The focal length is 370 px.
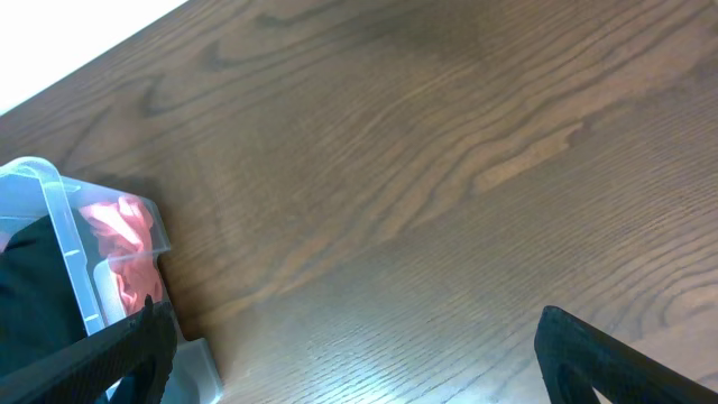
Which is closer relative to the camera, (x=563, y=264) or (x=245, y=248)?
(x=563, y=264)

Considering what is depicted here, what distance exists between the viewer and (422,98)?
1.209 feet

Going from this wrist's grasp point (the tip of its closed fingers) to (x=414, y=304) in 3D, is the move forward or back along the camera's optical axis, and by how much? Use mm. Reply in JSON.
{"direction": "forward", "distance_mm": 260}

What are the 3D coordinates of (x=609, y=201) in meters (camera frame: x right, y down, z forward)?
(0.235, 0.001, 0.335)

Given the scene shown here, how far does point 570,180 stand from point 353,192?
207 mm

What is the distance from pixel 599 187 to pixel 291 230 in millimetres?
301

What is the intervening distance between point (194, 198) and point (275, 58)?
17.7 cm

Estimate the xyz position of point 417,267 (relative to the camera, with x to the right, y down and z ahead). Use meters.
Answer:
(0.061, 0.066, 0.357)

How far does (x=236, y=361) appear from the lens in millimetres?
379

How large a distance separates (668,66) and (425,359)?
0.356 meters

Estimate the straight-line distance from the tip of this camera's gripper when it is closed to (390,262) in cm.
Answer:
27.0

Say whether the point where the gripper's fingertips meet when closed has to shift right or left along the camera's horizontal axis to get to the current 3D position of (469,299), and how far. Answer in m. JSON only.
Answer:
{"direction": "right", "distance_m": 0.109}

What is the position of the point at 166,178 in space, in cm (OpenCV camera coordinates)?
(-21.3, -2.4, 40.7)

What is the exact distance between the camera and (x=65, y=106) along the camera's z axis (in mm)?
436

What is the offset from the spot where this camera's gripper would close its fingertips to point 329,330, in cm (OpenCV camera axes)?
(-2.6, 9.6, 27.1)

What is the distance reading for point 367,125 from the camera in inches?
14.78

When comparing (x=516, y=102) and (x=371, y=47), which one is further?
(x=371, y=47)

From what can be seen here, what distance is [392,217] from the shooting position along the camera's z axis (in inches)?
14.35

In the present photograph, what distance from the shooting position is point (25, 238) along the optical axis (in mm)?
358

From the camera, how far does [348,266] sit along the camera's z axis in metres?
0.368

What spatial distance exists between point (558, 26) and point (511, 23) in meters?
0.044

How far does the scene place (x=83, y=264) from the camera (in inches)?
10.65

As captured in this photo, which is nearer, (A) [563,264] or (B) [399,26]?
(A) [563,264]

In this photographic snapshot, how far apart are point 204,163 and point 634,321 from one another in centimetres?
45.0

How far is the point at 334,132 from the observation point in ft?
1.247
